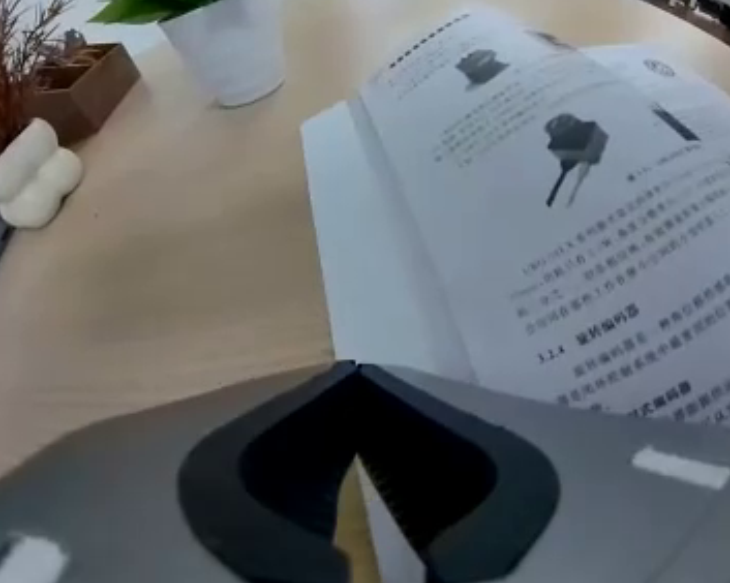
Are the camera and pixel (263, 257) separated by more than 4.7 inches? Yes.
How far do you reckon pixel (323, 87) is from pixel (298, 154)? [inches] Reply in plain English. The actual distance between pixel (323, 87) and pixel (298, 154) is close to 3.6 inches.
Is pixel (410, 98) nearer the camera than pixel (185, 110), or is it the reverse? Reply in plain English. Measured from the camera, the closer of pixel (410, 98) and pixel (185, 110) is pixel (410, 98).
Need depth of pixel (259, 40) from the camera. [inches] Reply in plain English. Pixel (259, 40) has a depth from the camera of 7.5 inches.
